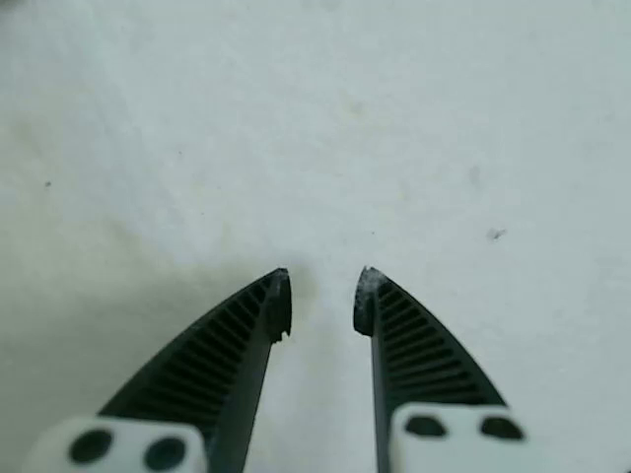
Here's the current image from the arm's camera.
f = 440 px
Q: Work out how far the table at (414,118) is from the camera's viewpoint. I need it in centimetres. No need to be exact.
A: Approximately 17 centimetres
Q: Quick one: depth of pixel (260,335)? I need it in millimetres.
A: Approximately 113 millimetres
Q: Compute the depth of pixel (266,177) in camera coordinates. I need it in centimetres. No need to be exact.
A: Approximately 15 centimetres
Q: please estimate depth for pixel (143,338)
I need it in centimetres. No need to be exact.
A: Approximately 14 centimetres
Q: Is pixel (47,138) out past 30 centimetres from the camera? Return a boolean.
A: False
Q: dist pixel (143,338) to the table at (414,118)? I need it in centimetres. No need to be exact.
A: Approximately 12 centimetres
